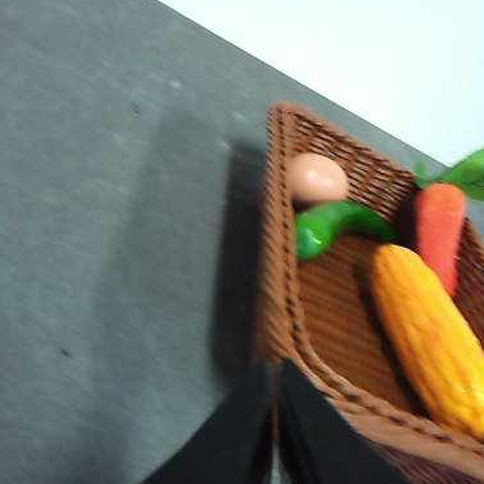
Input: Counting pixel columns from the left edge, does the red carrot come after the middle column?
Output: yes
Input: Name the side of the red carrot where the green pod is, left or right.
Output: left
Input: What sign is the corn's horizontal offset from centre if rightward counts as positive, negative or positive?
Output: positive
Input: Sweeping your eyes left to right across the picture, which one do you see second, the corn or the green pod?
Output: the corn
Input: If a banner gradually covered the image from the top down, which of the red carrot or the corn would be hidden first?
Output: the red carrot
